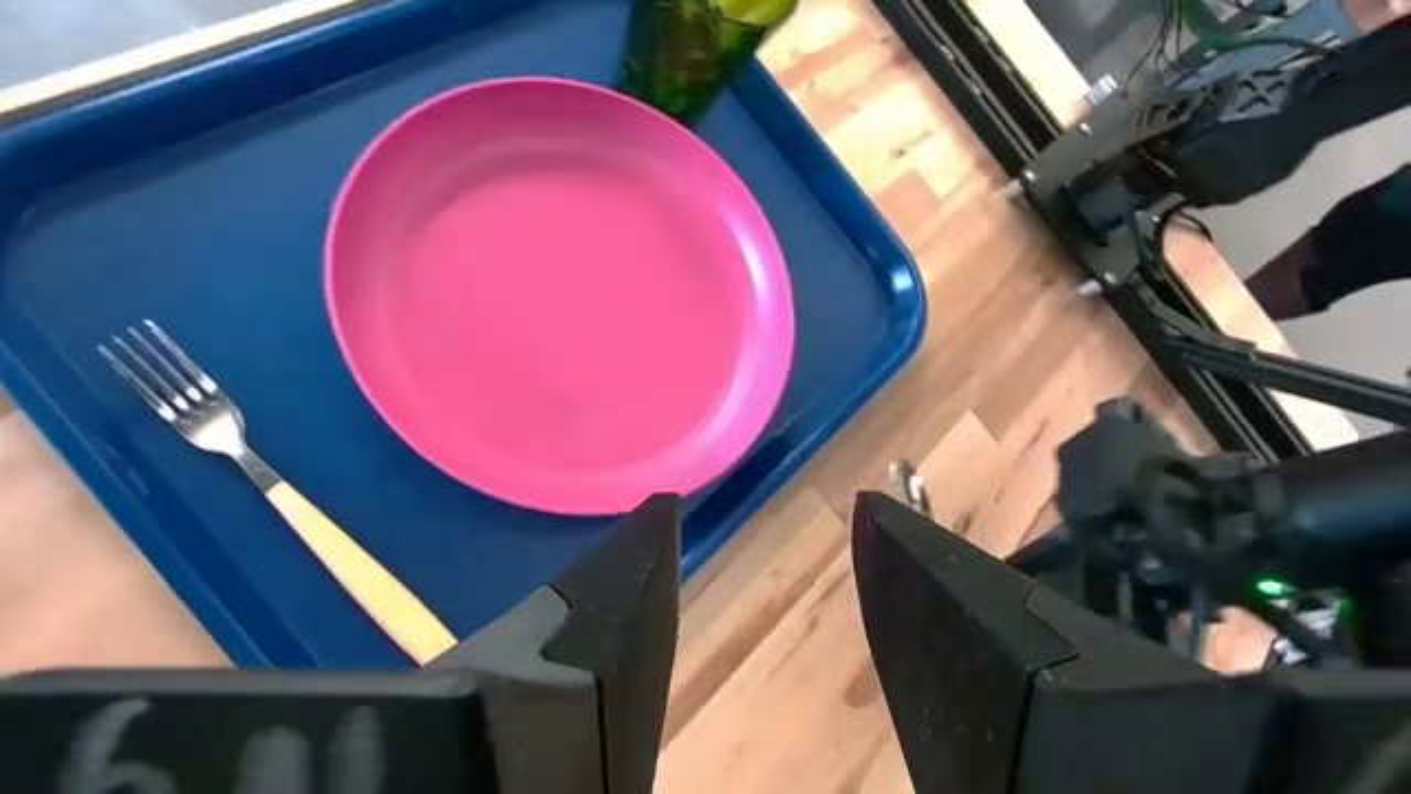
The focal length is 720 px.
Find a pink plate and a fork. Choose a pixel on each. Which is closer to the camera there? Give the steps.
Pink plate: at (556, 276), depth ≈ 41.0 cm
Fork: at (159, 371), depth ≈ 32.5 cm
Comparison: 32.5 < 41.0
Answer: fork
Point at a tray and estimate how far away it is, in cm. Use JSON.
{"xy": [168, 184], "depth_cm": 35.1}
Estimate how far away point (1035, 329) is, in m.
0.573
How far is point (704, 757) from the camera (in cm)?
37.8
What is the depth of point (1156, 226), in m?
0.605
